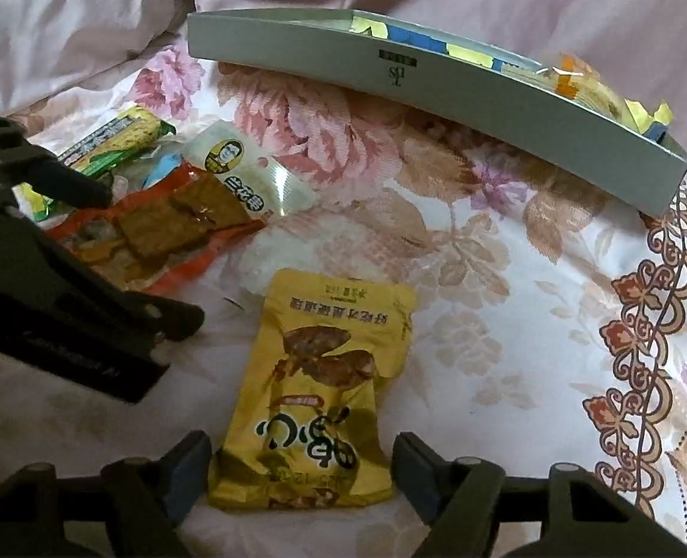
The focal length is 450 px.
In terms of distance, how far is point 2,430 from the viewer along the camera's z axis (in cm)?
13.0

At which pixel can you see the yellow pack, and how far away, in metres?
[322, 391], 0.141 metres

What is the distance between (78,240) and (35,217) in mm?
66

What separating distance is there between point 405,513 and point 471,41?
455 mm

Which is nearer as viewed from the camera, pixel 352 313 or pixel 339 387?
pixel 339 387

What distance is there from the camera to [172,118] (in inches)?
13.88

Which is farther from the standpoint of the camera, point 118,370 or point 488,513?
point 118,370

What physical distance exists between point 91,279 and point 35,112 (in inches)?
13.52

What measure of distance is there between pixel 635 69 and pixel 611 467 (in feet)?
1.592

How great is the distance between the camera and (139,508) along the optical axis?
0.065 metres

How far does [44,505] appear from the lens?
0.060 m

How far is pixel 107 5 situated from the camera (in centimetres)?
35.6

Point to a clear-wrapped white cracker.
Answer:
(261, 265)

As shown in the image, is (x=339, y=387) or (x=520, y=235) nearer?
(x=339, y=387)

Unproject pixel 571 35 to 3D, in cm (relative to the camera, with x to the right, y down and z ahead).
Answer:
(27.6, -29.7, 42.5)

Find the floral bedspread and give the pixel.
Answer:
[569,289]

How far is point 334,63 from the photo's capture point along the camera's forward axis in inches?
9.77

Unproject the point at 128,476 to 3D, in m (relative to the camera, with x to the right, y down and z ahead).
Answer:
(-0.043, 0.039, 0.076)

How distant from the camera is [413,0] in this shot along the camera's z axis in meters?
0.511

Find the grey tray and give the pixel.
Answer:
(478, 90)

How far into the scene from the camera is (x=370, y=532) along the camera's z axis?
0.128m
